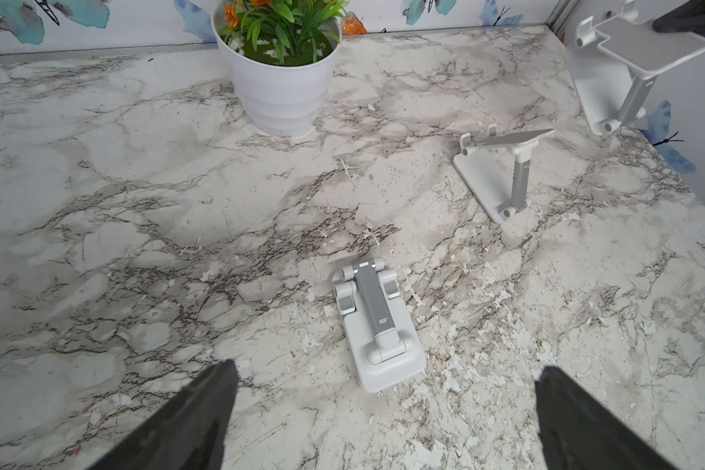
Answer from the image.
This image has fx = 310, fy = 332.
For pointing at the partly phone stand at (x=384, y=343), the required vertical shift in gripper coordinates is down.
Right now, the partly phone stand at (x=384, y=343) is 20 centimeters from the gripper tips.
